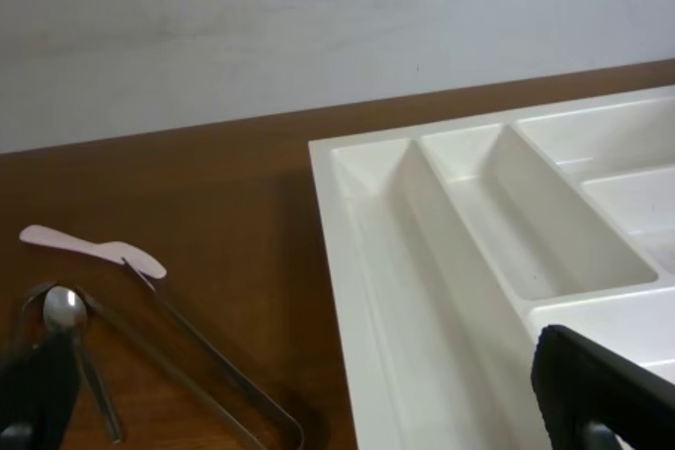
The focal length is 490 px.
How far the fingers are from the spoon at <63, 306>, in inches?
about 12.1 in
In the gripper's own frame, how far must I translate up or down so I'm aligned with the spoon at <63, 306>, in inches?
6.2 in down
